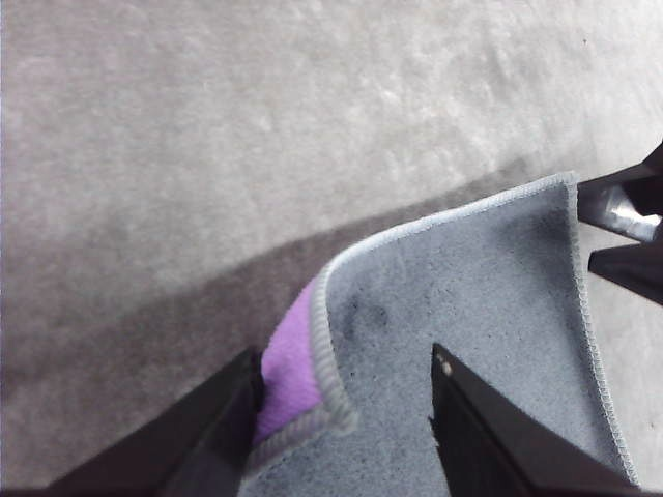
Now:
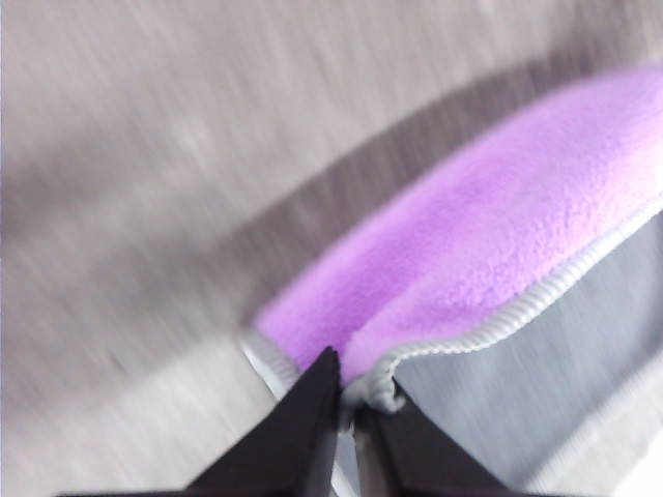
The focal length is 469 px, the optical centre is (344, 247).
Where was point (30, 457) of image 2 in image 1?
out of view
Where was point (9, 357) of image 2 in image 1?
out of view
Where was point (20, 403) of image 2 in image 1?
out of view
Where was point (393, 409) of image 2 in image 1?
on the gripper
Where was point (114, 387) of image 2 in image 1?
out of view
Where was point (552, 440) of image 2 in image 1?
out of view
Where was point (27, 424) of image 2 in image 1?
out of view
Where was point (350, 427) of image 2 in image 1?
on the gripper
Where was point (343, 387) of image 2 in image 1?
on the gripper
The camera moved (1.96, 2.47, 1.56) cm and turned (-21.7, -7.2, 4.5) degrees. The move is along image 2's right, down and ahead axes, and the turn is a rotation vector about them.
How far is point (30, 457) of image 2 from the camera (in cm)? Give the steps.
Match in image 1: out of view, so can't triangulate
Depth by eye ≈ 12.6 cm
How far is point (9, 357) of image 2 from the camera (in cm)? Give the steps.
Match in image 1: out of view, so can't triangulate
Depth by eye ≈ 12.1 cm
